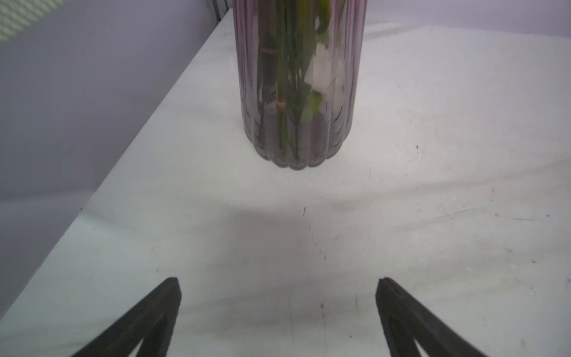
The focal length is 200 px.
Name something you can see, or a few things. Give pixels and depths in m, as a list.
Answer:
- vase [296, 92]: 0.127 m

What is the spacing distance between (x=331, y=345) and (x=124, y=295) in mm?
159

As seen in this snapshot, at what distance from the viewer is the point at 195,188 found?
19.6 centimetres

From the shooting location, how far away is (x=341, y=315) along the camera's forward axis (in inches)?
5.55

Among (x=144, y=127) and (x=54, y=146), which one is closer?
(x=54, y=146)

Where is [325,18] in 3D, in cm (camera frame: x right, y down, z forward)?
(2.4, -7.7, 10.5)

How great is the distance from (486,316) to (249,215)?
181 millimetres

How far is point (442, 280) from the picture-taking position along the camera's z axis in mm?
146

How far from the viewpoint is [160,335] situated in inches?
3.24

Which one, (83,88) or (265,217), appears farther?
(83,88)

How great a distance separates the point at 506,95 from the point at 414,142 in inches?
5.14

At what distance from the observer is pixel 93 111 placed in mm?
214

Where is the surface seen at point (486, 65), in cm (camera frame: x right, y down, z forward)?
(25.6, -12.9, 24.9)

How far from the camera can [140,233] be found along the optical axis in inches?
7.06

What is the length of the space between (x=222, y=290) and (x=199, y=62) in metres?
0.28

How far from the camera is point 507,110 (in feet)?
0.70

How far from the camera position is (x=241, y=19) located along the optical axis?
4.33 inches

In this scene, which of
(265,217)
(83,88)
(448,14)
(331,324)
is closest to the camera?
(331,324)
